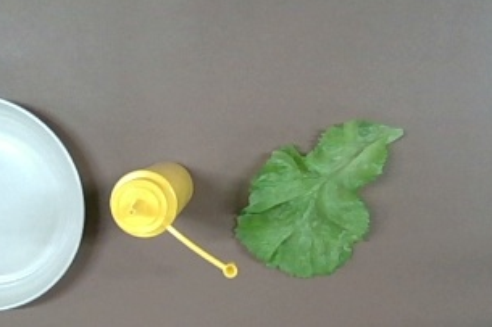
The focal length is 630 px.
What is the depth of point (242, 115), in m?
0.565
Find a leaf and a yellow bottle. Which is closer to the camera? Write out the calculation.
Leaf: pixel (304, 219), depth ≈ 57.8 cm
Yellow bottle: pixel (150, 197), depth ≈ 43.5 cm
Comparison: 43.5 < 57.8
Closer: yellow bottle
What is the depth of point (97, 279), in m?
0.601
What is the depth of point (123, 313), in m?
0.607
